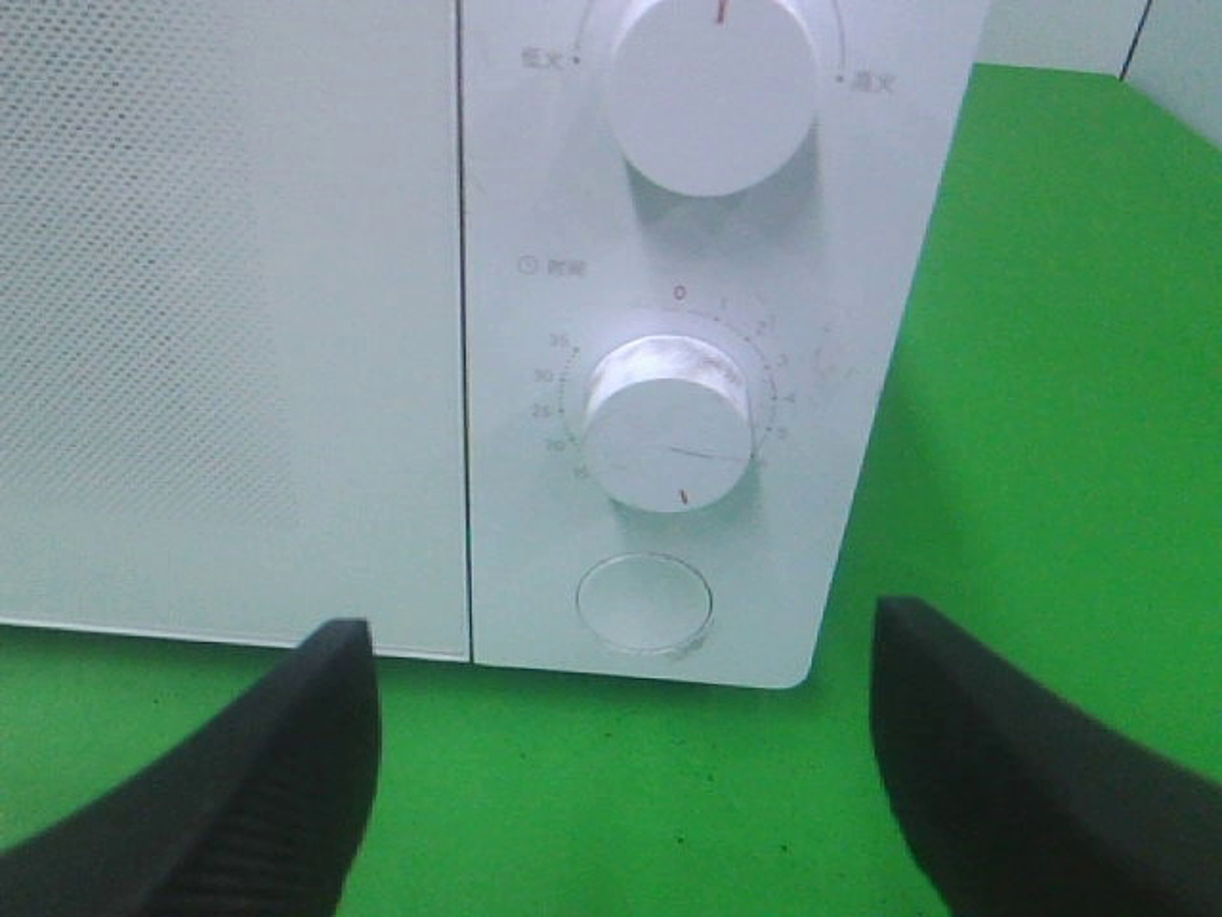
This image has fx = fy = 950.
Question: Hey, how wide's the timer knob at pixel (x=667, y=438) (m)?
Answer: around 0.035 meters

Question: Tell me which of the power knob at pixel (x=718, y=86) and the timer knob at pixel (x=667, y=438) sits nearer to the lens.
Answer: the power knob

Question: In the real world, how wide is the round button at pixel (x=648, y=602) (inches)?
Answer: around 1.4 inches

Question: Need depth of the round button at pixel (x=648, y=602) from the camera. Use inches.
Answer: around 9.8 inches

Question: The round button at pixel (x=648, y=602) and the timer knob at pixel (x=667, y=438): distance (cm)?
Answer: around 6.4 centimeters

